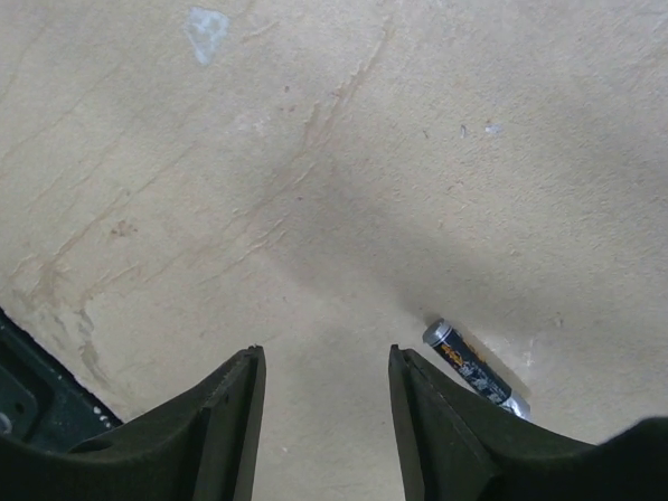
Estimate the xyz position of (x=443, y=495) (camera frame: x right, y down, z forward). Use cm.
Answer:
(1.9, 4.3, 8.3)

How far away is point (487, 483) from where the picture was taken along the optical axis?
6.0 cm

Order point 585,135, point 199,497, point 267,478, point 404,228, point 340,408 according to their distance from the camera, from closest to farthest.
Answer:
point 199,497, point 585,135, point 404,228, point 340,408, point 267,478

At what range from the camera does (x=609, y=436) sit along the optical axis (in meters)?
0.158

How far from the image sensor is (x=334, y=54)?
0.150 metres

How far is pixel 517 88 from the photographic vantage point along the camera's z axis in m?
0.137

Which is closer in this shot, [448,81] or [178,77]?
[448,81]

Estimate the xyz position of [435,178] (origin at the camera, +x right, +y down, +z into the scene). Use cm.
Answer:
(3.2, -2.2, 15.1)

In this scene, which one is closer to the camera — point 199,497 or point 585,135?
point 199,497

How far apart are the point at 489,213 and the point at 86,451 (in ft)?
0.406

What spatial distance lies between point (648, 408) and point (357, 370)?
0.316ft

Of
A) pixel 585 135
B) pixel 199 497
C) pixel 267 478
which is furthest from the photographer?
pixel 267 478

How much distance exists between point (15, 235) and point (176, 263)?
0.089m

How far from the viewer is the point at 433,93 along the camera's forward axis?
144mm

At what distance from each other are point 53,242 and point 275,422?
5.02 inches

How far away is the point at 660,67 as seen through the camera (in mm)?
124

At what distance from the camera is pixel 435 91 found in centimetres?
14.4

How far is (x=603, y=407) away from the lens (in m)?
0.156

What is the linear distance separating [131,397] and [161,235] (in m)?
0.090

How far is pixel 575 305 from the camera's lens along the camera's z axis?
149 mm

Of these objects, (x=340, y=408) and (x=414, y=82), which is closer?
(x=414, y=82)

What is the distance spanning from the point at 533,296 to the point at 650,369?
0.041 meters

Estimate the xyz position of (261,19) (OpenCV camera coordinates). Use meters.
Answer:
(-0.023, -0.073, 0.155)
